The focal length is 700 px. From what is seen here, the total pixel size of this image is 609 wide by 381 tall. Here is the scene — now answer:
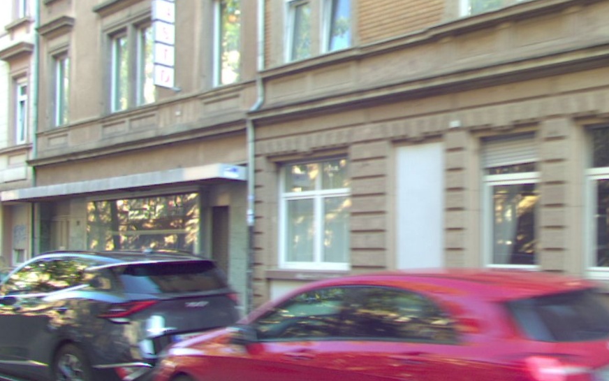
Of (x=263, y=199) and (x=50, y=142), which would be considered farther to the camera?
(x=50, y=142)

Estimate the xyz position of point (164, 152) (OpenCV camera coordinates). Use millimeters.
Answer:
(-3055, -803, 16003)

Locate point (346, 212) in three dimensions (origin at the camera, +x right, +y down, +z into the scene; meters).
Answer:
(0.78, 0.40, 12.72)

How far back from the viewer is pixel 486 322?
3829 mm

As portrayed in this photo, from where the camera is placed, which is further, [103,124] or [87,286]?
[103,124]

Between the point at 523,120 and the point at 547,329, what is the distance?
6221 mm

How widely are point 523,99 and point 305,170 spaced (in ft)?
17.2

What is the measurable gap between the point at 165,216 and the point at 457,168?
12.2 metres

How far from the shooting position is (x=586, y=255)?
8.94 m

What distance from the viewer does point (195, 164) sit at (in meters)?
15.1

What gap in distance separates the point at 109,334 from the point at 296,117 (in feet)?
22.1

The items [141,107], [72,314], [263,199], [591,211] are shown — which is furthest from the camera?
[141,107]

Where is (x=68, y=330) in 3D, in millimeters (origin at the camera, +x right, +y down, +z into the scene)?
(-2287, 1343, 7021)

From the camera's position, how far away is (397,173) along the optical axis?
36.5 ft

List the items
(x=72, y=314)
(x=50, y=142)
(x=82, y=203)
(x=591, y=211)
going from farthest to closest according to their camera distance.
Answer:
(x=50, y=142), (x=82, y=203), (x=591, y=211), (x=72, y=314)

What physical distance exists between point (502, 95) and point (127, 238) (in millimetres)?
11472

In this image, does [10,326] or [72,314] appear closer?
[72,314]

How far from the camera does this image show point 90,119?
18628 mm

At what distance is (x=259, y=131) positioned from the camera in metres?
13.5

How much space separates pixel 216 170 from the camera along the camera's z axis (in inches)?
515

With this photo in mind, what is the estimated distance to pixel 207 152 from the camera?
14.9 metres

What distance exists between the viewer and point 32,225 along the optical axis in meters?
20.7

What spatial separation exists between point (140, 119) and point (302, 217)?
17.8 ft
